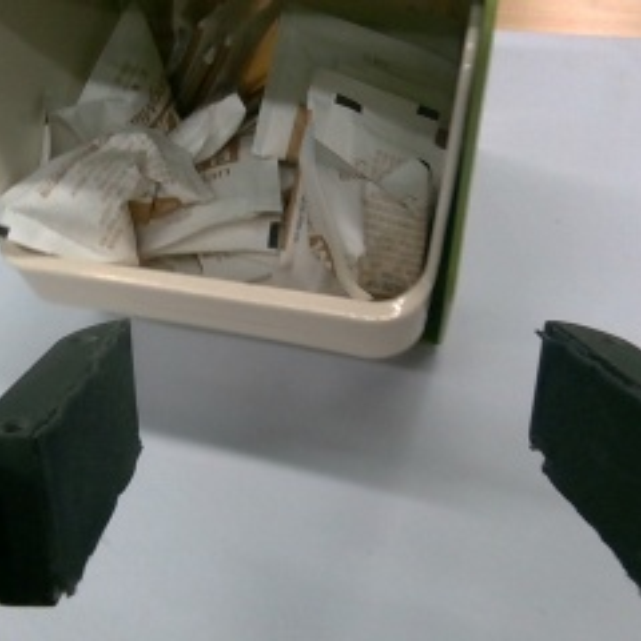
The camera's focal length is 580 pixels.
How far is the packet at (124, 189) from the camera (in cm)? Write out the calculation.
True size: about 5.4 cm
Endpoints: (39, 250), (181, 150)
Size in pixels = sqrt((181 - 39)^2 + (250 - 150)^2) = 174 px
Depth = focal length * true size / size in pixels = 580 * 5.4 / 174 = 18.0 cm
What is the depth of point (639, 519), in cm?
7.5
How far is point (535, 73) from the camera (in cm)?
30.0
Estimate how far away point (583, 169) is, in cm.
25.5
